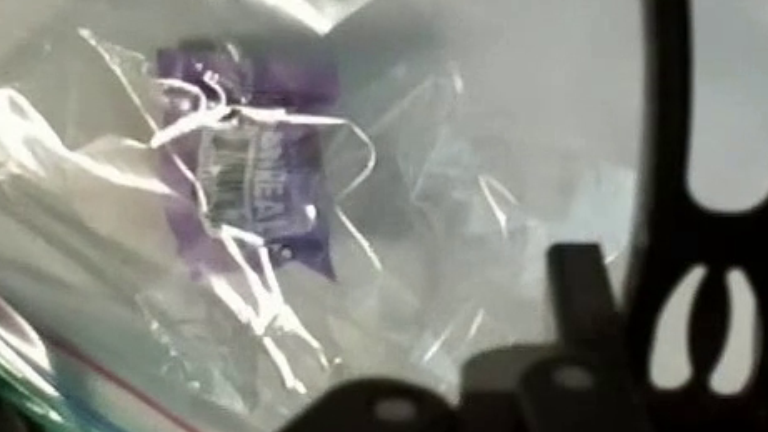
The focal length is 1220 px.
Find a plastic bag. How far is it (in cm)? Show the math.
Pixel: (217, 219)
Endpoints: (17, 47), (442, 388)
Size in the image = sqrt((442 - 17)^2 + (388 - 47)^2) = 545 px
Actual size: about 14.6 cm
Depth = focal length * actual size / size in the image = 1220 * 14.6 / 545 = 32.7 cm
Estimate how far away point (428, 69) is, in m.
0.33
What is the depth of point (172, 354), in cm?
33.2
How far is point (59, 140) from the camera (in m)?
0.32
